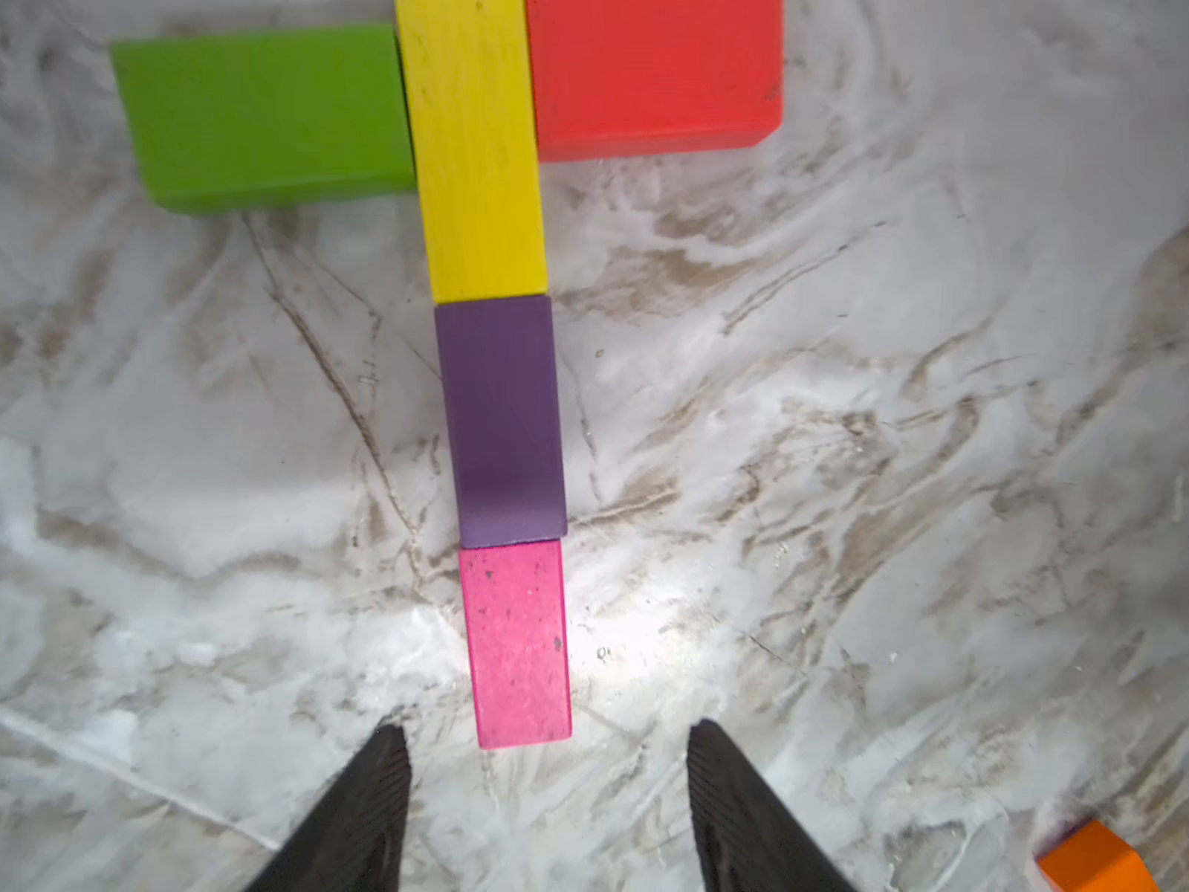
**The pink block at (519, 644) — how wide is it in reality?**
2.8 cm, roughly.

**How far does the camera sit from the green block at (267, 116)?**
About 11.3 cm.

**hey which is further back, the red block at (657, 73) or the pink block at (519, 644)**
The pink block.

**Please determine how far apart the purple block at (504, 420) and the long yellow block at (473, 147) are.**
Estimated: 6.1 cm.

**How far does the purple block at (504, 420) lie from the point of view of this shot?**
Around 13.1 cm.

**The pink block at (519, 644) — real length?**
Roughly 6.0 cm at its longest.

